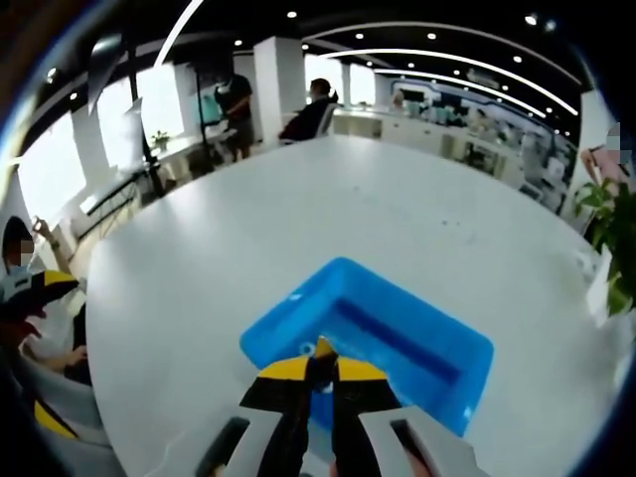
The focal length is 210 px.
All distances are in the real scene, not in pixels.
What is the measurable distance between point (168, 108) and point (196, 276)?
4155 millimetres

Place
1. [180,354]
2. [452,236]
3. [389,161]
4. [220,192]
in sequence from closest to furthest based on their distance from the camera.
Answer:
[180,354], [452,236], [220,192], [389,161]

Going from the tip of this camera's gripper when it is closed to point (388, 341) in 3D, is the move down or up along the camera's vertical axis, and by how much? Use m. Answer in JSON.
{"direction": "down", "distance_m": 0.023}

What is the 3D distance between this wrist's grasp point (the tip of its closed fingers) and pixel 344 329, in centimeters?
7.4

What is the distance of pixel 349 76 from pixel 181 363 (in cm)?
576.7

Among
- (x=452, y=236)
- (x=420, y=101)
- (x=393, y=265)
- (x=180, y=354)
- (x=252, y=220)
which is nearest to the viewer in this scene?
(x=180, y=354)

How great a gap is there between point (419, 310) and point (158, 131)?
3.26 metres

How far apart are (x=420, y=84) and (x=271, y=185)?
5.52 metres

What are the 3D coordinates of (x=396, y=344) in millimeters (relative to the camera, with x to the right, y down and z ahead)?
(71, 87, 178)

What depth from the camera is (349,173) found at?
513 mm

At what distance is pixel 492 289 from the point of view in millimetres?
219

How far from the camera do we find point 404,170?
1.786 feet

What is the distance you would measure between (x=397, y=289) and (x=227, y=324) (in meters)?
0.18

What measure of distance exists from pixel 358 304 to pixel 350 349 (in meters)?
0.05

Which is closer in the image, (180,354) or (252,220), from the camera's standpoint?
(180,354)

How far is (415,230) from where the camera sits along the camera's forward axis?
12.70 inches

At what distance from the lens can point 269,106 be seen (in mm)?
2930

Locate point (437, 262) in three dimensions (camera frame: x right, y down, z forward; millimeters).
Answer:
(164, 14, 264)

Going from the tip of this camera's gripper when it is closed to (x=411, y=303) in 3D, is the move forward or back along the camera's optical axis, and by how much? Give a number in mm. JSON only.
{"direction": "forward", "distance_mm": 35}

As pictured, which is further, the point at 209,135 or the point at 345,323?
the point at 209,135

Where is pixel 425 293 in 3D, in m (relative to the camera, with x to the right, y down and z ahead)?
(0.125, 0.049, 0.227)

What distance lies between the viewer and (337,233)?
32.1 cm

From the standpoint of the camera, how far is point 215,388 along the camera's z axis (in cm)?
14.9

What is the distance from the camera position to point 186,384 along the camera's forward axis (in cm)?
14.6

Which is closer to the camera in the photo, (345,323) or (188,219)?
(345,323)

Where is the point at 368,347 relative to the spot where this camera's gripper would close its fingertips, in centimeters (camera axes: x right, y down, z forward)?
(4.0, 2.7, 5.4)

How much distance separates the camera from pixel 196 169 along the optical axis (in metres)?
2.04
